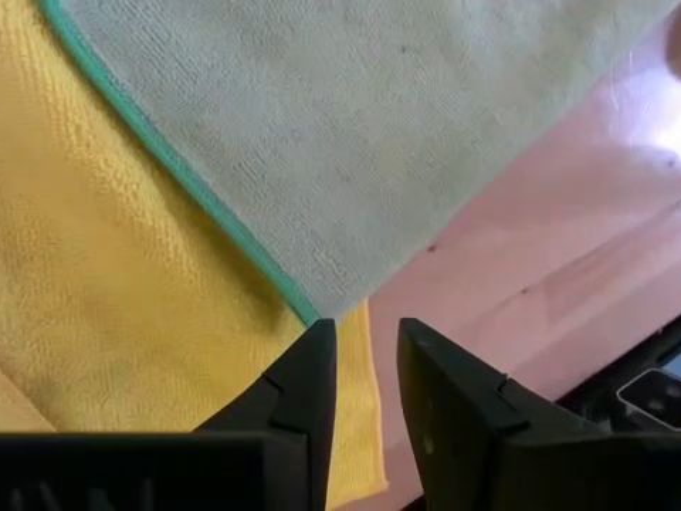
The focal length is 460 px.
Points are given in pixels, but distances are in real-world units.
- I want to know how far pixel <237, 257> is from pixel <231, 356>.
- That's roughly 0.04 m.
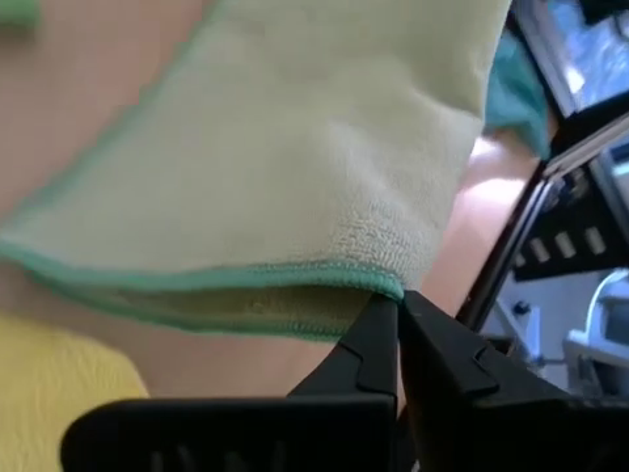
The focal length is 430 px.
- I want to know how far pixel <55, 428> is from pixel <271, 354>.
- That's roughly 0.11 m.
